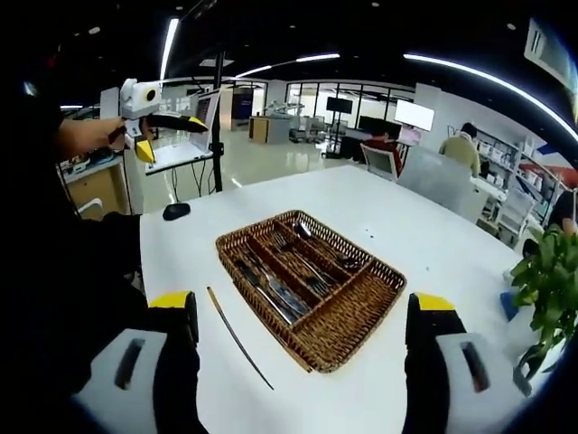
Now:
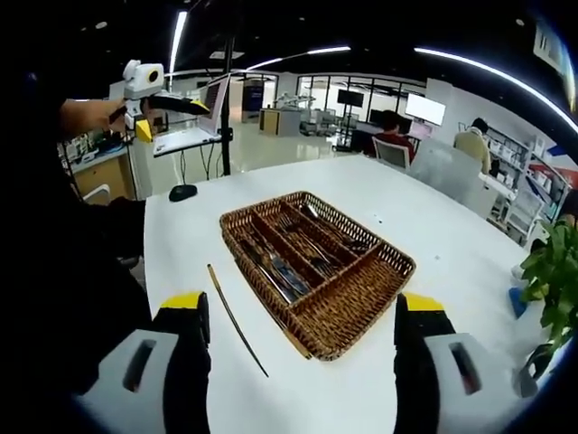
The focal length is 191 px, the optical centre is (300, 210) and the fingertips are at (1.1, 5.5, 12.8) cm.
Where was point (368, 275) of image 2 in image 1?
[361, 291]
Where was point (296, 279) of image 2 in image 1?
[293, 299]
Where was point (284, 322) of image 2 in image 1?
[285, 340]
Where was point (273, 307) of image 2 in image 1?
[274, 327]
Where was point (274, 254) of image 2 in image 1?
[270, 275]
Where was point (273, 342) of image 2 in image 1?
[277, 359]
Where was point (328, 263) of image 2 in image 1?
[323, 282]
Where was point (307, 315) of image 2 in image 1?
[306, 332]
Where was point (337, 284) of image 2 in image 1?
[332, 302]
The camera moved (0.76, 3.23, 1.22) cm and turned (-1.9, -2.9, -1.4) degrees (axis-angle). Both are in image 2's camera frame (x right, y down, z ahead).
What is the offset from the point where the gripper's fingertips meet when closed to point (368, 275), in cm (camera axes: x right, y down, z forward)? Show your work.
In image 1: (361, 291)
Lens distortion: too large to triangulate
Depth by eye: about 35.0 cm
Right of the camera: about 13.5 cm
Down from the camera: about 13.0 cm
From the fingertips = (right, down, depth) - fingertips = (13.5, 13.0, 35.0) - (1.1, 5.5, 12.8) = (12.4, 7.5, 22.2) cm
Between the fingers? no
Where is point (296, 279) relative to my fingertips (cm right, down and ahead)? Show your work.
In image 1: (293, 299)
Lens distortion: too large to triangulate
Depth by eye: about 32.6 cm
Right of the camera: about -0.7 cm
Down from the camera: about 12.5 cm
From the fingertips = (right, down, depth) - fingertips = (-0.7, 12.5, 32.6) - (1.1, 5.5, 12.8) = (-1.8, 7.0, 19.8) cm
Between the fingers? no
